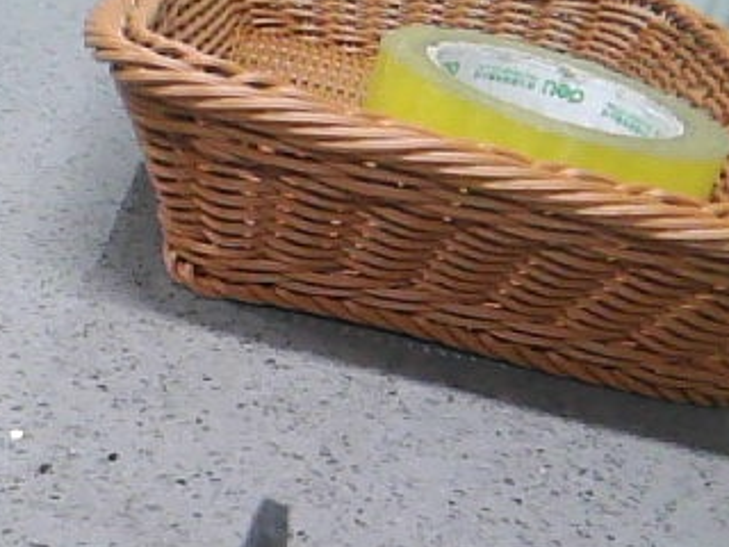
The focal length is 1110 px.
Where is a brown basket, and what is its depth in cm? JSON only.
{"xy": [301, 201], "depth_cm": 27.7}
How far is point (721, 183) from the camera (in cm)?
40.9
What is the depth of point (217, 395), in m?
0.270
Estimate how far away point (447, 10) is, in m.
0.549
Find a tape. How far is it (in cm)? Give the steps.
Pixel: (449, 94)
Edges: (377, 59), (727, 153)
Size in pixels = √((727 - 377)² + (153 - 59)²) = 362 px
Real size ≈ 10.3 cm
Distance from the camera = focal length × real size / size in pixels = 1110 × 10.3 / 362 = 31.6 cm
